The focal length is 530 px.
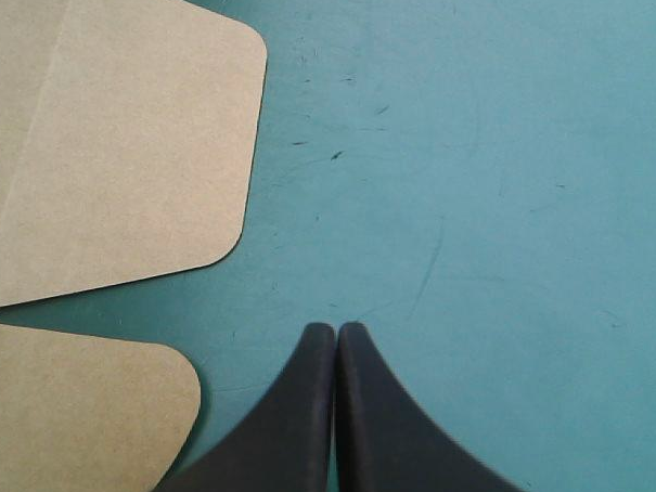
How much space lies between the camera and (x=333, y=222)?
8.96 inches

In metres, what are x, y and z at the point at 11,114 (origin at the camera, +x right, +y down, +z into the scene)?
(-0.140, -0.059, 0.238)

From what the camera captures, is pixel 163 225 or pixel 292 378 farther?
pixel 163 225

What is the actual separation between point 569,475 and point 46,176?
0.782ft

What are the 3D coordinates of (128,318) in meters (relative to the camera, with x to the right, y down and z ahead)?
(-0.078, 0.028, 0.212)

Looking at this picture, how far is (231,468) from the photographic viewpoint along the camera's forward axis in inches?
2.66

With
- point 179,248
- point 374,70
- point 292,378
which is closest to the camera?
point 292,378

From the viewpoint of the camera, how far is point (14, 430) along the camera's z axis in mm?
196

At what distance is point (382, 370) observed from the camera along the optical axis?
9.7cm

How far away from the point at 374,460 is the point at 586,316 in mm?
178

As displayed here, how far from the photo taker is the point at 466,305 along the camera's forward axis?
8.61 inches

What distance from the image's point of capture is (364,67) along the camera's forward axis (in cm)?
25.3

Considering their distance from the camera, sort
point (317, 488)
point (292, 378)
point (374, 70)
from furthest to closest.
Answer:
point (374, 70)
point (292, 378)
point (317, 488)

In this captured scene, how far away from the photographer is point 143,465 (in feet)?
0.640

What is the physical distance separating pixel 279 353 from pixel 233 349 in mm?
18

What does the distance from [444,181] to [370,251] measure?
0.155 feet

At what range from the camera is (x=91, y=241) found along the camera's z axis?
0.221m

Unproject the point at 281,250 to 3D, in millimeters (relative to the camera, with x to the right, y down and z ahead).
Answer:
(-19, 2, 223)

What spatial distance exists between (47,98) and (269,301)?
0.139m

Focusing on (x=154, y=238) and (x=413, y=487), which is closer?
(x=413, y=487)

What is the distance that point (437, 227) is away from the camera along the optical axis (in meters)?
0.229

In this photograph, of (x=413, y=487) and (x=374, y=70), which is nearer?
(x=413, y=487)
